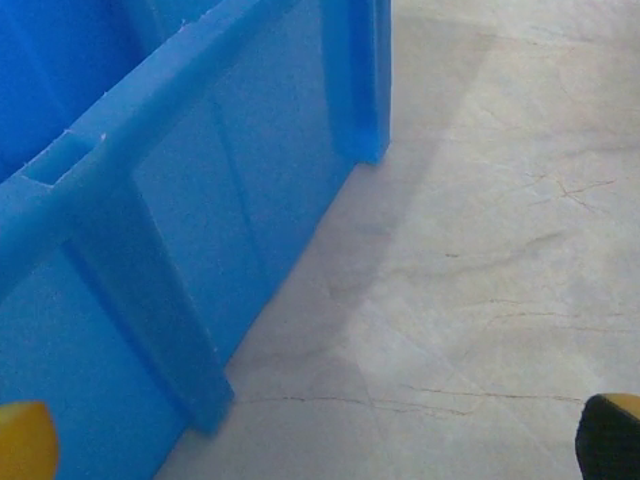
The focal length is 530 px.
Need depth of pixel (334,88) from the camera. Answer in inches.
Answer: 7.7 inches from the camera.
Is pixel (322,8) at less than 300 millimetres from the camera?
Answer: yep
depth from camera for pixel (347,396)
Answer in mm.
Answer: It's 175 millimetres away.
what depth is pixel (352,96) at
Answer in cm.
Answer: Somewhere near 21.4 centimetres.
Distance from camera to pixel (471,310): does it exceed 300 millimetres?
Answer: nope
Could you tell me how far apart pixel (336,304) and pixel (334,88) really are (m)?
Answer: It comes to 0.080 metres.
